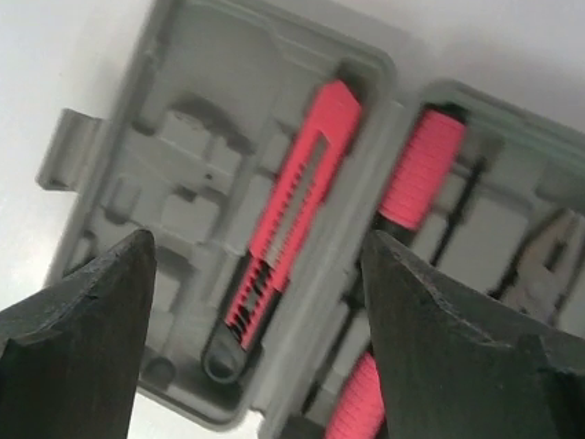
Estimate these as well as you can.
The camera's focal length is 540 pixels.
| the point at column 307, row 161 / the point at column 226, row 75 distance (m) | 0.061 |
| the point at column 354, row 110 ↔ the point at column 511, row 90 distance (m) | 0.077 |
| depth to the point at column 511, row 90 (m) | 0.258 |
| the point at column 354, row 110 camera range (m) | 0.251 |
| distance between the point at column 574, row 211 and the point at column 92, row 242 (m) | 0.236 |
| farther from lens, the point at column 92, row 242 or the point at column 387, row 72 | point at column 92, row 242 |
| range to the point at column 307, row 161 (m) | 0.258 |
